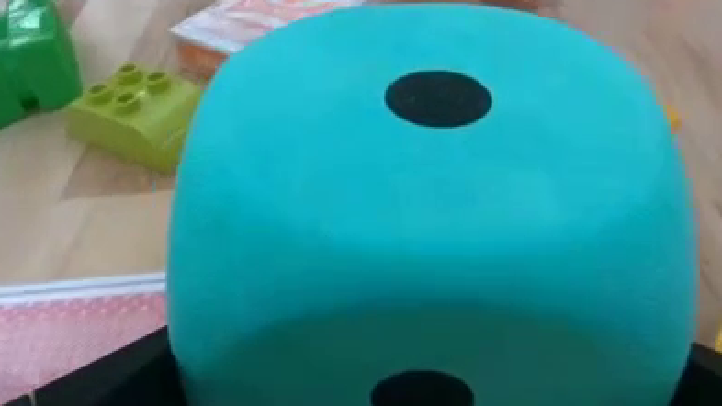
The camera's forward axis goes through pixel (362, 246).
[request] Work out the vector from the gripper's fingertips to the cyan die, giving x, y, z in cm along the camera axes x right, y down, z forward.
[reply] (-0.3, -1.6, -4.5)
